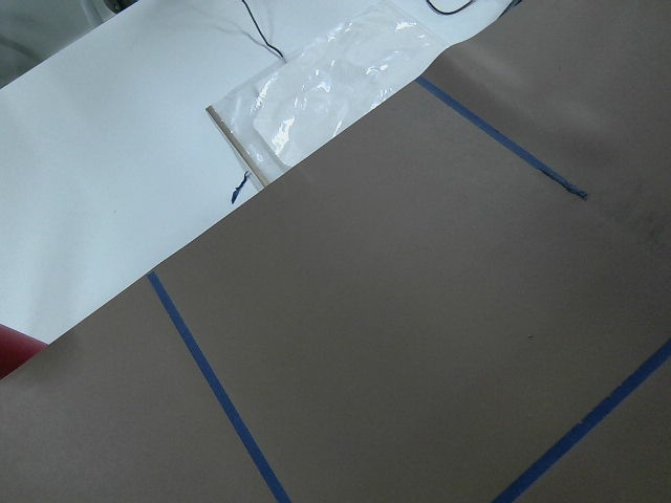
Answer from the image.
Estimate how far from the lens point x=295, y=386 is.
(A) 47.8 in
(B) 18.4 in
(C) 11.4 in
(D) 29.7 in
(B)

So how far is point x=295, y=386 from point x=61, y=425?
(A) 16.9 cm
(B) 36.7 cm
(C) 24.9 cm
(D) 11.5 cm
(C)

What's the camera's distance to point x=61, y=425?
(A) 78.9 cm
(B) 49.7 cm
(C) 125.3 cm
(B)

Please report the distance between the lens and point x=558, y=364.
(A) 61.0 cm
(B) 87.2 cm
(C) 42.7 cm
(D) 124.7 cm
(C)

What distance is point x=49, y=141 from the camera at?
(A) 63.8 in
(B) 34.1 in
(B)

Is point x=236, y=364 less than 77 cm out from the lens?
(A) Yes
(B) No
(A)

